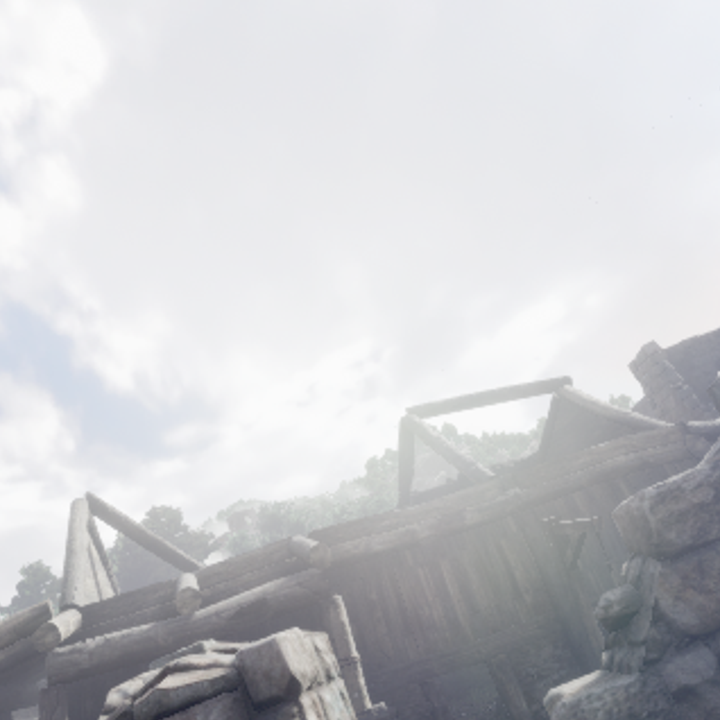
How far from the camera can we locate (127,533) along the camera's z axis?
19.0m

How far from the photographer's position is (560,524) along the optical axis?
12.4 m

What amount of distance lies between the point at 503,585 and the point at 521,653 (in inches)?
52.1

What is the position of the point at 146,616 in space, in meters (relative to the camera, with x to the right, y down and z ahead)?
(-4.03, 4.87, 13.32)

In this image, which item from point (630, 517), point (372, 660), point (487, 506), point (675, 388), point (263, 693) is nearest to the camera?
point (263, 693)

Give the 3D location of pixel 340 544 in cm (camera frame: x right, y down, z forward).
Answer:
(-41, 379, 1450)

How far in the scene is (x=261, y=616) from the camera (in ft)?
38.3

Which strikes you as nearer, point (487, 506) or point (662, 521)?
point (662, 521)

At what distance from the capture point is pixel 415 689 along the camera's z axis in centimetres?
1361

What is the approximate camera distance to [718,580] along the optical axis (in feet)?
13.9

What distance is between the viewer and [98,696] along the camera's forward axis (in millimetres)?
12740

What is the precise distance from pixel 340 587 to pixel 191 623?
3607 mm

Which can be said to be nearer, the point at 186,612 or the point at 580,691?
the point at 580,691

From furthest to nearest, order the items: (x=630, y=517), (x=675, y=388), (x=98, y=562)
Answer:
(x=675, y=388) > (x=98, y=562) > (x=630, y=517)

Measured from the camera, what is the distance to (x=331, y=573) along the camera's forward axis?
14252 millimetres

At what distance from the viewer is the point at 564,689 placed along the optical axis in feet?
15.2

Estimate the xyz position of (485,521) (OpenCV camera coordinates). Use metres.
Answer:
(2.62, 3.47, 15.22)

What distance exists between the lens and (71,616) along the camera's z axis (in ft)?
41.1

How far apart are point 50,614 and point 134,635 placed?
142 cm

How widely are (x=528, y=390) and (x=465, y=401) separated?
1965 millimetres

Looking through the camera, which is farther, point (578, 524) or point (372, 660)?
point (372, 660)

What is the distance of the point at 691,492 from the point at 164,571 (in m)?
56.1

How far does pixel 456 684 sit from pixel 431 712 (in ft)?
32.6
